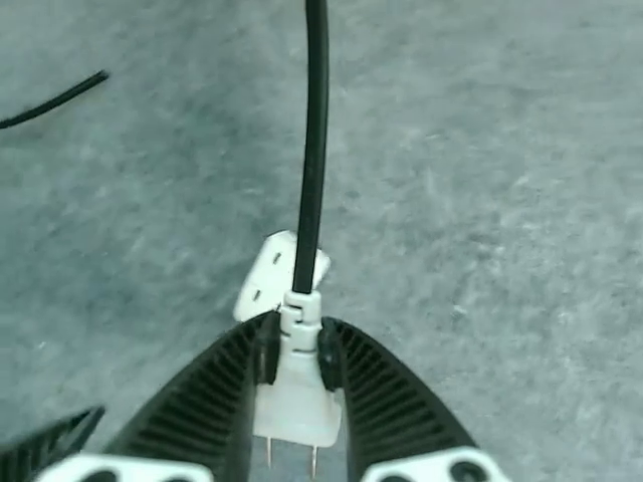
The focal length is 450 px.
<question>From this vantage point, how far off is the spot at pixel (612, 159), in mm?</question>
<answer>Around 205mm.</answer>
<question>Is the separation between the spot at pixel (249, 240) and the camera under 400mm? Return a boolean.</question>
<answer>True</answer>
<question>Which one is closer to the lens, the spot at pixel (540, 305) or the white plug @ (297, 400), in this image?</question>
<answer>The white plug @ (297, 400) is nearer the lens.</answer>
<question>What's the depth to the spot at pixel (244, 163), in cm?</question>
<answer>23.7cm or so.</answer>
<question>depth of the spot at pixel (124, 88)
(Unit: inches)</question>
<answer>That's 9.8in.</answer>
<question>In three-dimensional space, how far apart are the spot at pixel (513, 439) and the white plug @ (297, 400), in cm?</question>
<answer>Somewhere around 13.8cm.</answer>
